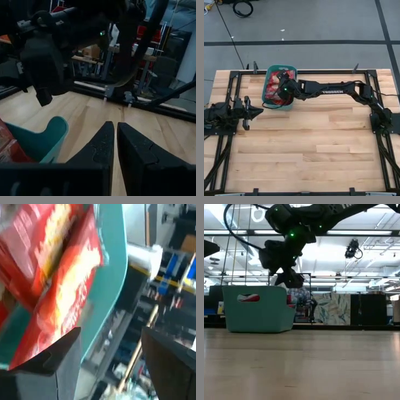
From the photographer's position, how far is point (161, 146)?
0.499 metres

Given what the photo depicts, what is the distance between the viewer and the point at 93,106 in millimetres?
669

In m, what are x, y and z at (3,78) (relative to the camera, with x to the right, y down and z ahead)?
(-0.127, -0.027, 0.238)

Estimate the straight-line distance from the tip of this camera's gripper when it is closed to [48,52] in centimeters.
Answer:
12.4

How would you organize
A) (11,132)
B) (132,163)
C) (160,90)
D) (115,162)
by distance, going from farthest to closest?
1. (160,90)
2. (115,162)
3. (11,132)
4. (132,163)

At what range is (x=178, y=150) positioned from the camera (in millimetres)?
497

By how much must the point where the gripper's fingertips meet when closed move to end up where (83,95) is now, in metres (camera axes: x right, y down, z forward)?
(-0.074, -0.031, 0.657)

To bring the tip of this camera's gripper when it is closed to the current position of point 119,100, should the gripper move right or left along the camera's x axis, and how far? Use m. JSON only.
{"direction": "right", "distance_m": 0.082}

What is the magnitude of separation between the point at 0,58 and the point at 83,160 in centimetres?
311.6

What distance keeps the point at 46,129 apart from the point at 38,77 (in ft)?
0.413

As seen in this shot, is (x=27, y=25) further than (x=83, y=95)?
No

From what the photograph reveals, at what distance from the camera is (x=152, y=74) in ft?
10.249

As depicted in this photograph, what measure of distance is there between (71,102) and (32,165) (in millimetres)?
632

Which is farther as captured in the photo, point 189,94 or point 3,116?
point 189,94

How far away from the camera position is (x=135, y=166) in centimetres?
7.0

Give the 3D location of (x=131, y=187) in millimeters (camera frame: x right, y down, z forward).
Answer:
(15, 39, 76)

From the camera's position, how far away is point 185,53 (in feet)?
15.120

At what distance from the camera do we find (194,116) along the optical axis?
756mm

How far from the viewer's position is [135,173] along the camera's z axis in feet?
0.230

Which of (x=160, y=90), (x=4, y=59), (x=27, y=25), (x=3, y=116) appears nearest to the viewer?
(x=27, y=25)

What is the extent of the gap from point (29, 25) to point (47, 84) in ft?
0.264

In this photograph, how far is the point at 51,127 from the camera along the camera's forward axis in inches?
11.66

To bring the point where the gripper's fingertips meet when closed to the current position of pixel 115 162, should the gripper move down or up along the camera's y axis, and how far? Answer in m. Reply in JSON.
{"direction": "down", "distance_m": 0.121}

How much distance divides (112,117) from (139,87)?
240.8cm

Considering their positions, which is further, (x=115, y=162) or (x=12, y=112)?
(x=12, y=112)

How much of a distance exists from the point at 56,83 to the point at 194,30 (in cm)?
528.5

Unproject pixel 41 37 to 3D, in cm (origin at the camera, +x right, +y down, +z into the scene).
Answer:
(-6.9, -7.3, 21.6)
